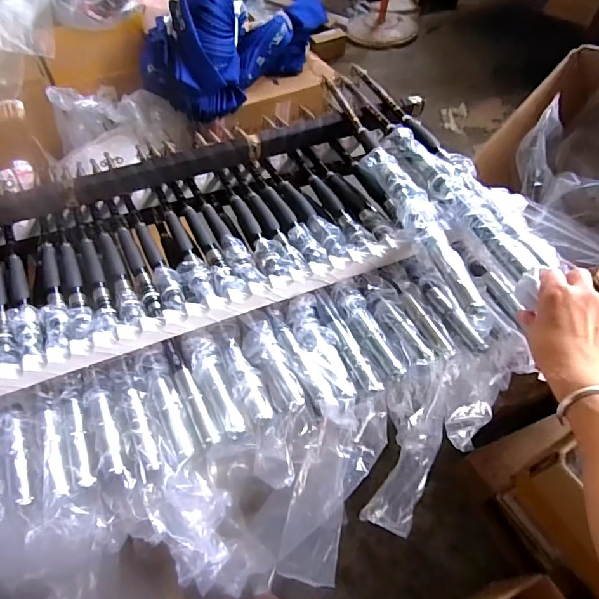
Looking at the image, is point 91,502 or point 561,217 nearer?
point 91,502

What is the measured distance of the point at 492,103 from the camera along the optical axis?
195.8 centimetres

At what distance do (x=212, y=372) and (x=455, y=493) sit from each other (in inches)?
30.05

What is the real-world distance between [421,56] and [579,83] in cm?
169.7

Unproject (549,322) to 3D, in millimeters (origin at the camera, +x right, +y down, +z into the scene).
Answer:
(249, 25, 454)

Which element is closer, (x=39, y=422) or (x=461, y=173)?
(x=39, y=422)

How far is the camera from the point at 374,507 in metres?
0.54

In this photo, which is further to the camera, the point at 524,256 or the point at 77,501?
the point at 524,256

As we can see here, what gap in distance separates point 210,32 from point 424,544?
1.50 m

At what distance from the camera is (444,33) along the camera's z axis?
2219mm

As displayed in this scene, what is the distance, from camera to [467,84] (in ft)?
7.21

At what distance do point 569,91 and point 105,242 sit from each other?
0.84 metres

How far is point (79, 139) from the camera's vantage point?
151.1cm

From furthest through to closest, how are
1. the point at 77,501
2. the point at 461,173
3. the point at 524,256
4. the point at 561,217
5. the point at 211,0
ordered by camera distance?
the point at 211,0 → the point at 561,217 → the point at 461,173 → the point at 524,256 → the point at 77,501

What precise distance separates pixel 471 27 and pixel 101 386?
241.2 cm

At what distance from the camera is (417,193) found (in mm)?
617

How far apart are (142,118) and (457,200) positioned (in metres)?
1.20

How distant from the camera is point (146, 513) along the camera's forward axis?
0.43 m

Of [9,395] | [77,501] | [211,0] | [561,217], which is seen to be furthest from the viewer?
[211,0]

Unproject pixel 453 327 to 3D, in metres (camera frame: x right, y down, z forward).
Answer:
(0.195, 0.038, 0.570)

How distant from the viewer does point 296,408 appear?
49.3 cm

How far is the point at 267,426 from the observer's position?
48.5 cm

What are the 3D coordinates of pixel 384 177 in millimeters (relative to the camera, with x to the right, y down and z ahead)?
(122, -178, 650)
